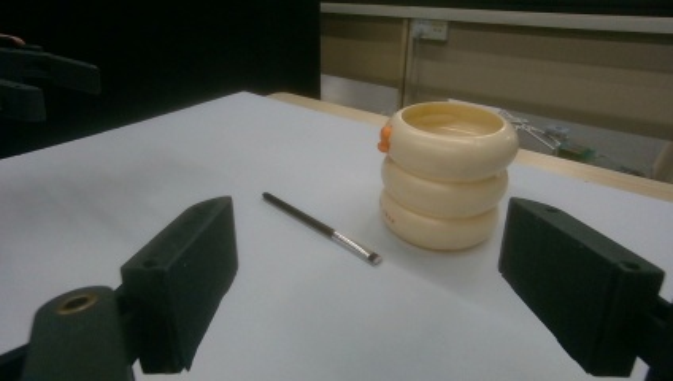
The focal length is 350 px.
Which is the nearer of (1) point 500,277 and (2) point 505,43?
(1) point 500,277

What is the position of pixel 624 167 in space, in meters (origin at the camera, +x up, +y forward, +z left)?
(0.112, 1.688, -1.422)

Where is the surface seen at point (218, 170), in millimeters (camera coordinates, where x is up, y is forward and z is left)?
(24, 416, 142)

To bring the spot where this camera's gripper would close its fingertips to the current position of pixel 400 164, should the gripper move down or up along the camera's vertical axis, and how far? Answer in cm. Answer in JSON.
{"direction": "up", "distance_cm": 2.6}

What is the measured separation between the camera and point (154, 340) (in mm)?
67

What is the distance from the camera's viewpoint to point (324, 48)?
1.938 metres

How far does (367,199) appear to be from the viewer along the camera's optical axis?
0.357m

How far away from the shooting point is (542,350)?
0.211 meters

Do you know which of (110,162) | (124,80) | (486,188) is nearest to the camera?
(486,188)

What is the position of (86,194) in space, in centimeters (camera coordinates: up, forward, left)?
(-0.5, 37.4, 27.3)

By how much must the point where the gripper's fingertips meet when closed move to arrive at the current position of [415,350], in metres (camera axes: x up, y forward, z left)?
(-0.093, 0.102, -0.040)

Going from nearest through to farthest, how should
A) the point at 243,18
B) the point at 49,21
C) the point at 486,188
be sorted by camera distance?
the point at 486,188, the point at 49,21, the point at 243,18

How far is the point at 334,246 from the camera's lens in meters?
0.297

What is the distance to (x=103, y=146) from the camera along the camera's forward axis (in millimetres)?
479

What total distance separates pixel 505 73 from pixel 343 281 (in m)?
1.535

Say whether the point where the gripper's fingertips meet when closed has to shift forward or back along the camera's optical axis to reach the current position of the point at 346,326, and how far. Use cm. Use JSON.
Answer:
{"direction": "forward", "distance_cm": 11.7}

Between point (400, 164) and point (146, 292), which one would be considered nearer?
point (146, 292)

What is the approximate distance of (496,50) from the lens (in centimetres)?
145.7

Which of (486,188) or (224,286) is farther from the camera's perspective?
(486,188)

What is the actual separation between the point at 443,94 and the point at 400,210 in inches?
61.33

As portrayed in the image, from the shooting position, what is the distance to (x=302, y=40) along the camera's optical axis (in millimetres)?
1409

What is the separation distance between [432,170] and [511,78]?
1486 millimetres

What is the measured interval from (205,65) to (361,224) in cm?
100.6

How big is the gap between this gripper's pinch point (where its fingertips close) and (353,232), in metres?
0.203

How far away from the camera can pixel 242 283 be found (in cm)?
26.3

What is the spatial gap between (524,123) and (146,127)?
2176mm

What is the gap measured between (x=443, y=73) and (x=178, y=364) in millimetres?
1758
